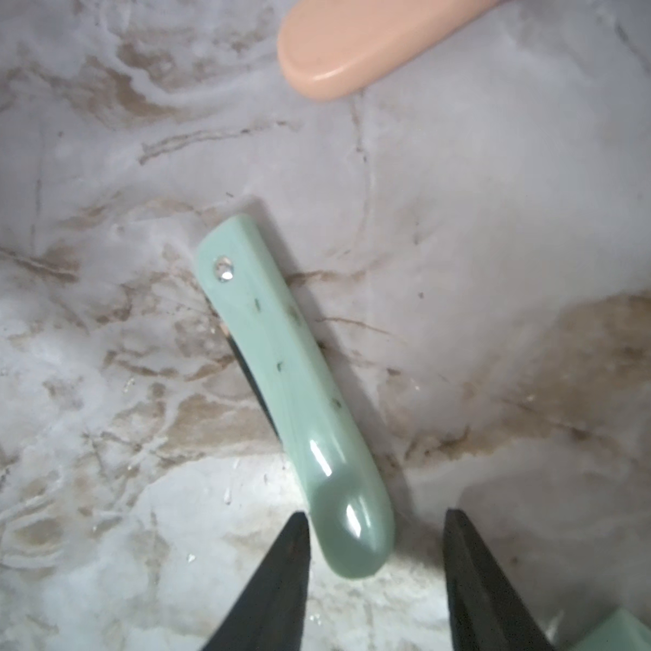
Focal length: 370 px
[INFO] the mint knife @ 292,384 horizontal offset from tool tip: 0.9 in left.
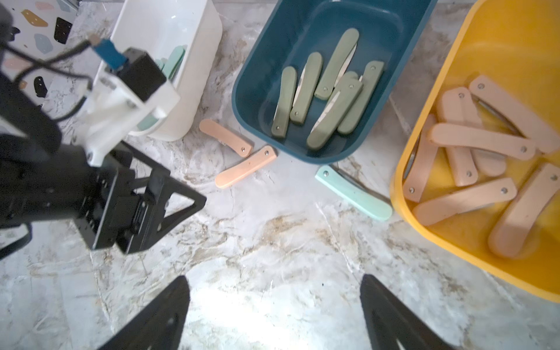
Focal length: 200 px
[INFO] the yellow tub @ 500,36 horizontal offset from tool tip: 9.7 in right.
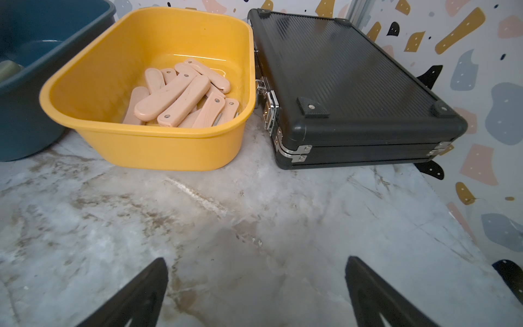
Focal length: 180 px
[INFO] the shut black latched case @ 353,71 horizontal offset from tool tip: 4.7 in right.
